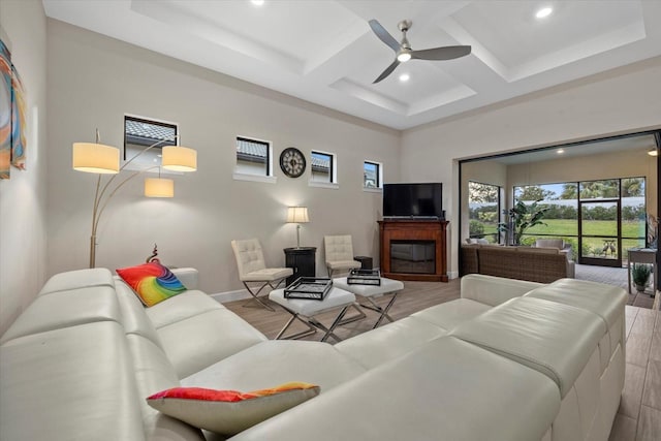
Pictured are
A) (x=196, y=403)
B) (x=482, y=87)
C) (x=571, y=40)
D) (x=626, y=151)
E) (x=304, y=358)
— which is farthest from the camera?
(x=626, y=151)

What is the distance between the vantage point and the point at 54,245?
2928mm

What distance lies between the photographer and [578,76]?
4047 mm

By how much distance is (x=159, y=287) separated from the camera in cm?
239

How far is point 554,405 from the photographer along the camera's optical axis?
0.68 metres

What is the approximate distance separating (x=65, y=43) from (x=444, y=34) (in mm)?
4142

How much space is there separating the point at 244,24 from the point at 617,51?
14.8 feet

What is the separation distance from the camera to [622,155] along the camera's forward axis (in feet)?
19.0

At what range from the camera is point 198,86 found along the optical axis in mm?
3826

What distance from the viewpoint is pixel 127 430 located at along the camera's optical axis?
529mm

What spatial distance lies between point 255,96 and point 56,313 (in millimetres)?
3939

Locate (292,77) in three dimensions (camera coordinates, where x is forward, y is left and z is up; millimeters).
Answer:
(4086, 553, 2092)

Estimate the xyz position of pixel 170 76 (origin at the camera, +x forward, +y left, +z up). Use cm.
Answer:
(363, 208, 187)

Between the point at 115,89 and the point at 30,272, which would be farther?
the point at 115,89

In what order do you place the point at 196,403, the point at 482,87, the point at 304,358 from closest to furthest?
the point at 196,403 < the point at 304,358 < the point at 482,87

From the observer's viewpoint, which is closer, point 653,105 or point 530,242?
point 653,105

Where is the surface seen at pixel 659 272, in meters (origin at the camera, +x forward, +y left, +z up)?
(3.86, -4.56, -0.72)

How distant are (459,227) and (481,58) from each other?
3349mm

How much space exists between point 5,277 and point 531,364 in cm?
259

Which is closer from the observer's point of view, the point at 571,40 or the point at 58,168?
the point at 58,168

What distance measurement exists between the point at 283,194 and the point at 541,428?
14.2 feet

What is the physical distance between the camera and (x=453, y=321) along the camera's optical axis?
190 cm

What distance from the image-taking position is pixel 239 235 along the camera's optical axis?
165 inches
